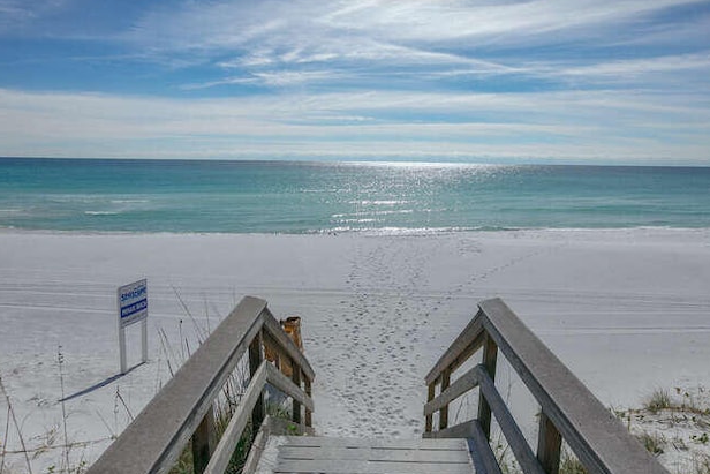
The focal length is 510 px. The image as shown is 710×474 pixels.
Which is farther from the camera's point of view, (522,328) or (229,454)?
(522,328)

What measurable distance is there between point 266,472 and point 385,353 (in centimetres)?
563

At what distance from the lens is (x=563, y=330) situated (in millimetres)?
9650

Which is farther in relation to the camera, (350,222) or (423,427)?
(350,222)

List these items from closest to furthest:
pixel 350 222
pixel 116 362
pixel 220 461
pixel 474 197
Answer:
pixel 220 461
pixel 116 362
pixel 350 222
pixel 474 197

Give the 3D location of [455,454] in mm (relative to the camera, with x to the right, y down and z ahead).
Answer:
(647, 1398, 3275)

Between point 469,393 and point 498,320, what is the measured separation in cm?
443

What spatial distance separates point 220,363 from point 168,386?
294 mm

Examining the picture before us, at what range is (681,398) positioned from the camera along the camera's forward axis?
21.5 feet

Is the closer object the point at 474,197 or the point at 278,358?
the point at 278,358

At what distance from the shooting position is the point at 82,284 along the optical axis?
41.0 ft

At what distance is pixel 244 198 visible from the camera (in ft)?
150

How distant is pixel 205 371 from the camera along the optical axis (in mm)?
2070

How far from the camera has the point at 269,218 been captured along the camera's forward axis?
32398 mm

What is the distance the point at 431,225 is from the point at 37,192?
40910 millimetres

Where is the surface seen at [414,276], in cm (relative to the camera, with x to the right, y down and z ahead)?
(159, 105, 1367)

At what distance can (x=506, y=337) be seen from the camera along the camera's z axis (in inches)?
103

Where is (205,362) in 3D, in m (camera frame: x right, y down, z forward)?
(-0.63, 0.53, 2.15)

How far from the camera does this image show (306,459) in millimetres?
3149

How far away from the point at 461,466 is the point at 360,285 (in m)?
9.53

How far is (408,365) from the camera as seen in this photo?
26.3ft

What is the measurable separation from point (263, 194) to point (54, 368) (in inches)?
1768

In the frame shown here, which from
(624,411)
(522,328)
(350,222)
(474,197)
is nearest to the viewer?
(522,328)
